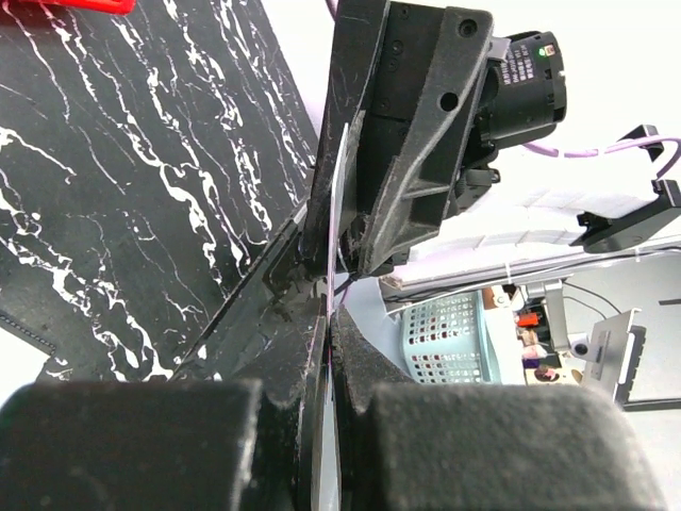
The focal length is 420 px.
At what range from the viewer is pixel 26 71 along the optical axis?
0.863ft

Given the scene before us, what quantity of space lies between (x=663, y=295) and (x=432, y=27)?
2976mm

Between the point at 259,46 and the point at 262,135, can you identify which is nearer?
the point at 262,135

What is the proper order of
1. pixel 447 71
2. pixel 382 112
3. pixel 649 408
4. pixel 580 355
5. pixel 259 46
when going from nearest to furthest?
pixel 447 71, pixel 382 112, pixel 259 46, pixel 580 355, pixel 649 408

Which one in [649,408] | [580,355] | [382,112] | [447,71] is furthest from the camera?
[649,408]

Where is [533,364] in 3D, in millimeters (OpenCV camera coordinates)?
(1267, 670, 2618)

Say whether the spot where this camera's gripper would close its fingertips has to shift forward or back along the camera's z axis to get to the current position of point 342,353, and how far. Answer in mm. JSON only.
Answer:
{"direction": "back", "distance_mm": 53}

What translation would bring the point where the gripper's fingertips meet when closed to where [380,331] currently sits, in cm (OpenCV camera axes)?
(9.1, 11.9, 63.7)

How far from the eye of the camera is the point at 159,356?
1.020ft

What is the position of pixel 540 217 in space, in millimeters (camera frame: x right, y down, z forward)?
(224, -44, 448)

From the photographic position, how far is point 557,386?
1.35 inches

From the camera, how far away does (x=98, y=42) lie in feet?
1.053

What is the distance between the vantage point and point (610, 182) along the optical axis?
1.251 feet

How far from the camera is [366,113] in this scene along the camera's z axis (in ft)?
0.650

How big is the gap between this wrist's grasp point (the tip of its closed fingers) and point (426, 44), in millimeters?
131

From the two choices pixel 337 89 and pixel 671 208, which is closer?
pixel 337 89

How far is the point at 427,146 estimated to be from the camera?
0.167 meters

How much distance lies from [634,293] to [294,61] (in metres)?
2.645

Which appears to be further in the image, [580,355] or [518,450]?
[580,355]

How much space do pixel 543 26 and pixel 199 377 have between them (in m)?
0.672

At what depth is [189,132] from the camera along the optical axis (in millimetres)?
399

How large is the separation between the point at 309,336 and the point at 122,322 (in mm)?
229

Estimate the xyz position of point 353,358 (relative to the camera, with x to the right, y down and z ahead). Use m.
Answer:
(0.005, 0.022, 0.093)

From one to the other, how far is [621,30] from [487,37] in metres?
0.611

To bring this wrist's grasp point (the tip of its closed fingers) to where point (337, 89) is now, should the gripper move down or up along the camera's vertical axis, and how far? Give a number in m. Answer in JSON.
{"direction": "up", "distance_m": 0.091}

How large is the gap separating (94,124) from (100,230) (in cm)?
8.1

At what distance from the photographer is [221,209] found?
1.377 ft
